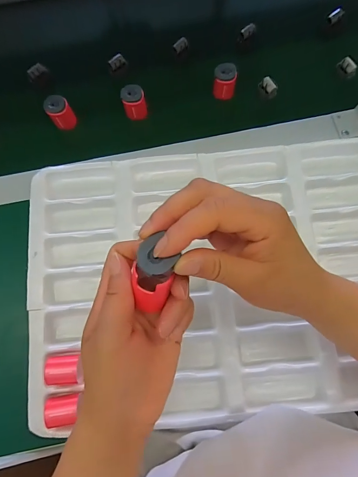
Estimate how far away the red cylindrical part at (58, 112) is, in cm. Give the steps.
Opposite edges: (49, 95), (70, 130)
True span: about 5.6 cm
Span in pixels = sqrt((70 - 49)^2 + (130 - 95)^2) = 41 px
Focal length: about 310 px
Depth = focal length * true span / span in pixels = 310 * 5.6 / 41 = 42.3 cm
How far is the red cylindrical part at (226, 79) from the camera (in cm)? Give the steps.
Opposite edges: (227, 62), (223, 100)
True span: about 5.3 cm
Span in pixels = sqrt((227 - 223)^2 + (100 - 62)^2) = 38 px
Depth = focal length * true span / span in pixels = 310 * 5.3 / 38 = 43.2 cm
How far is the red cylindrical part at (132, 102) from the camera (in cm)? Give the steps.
Opposite edges: (129, 84), (138, 120)
True span: about 5.2 cm
Span in pixels = sqrt((138 - 129)^2 + (120 - 84)^2) = 37 px
Depth = focal length * true span / span in pixels = 310 * 5.2 / 37 = 43.6 cm
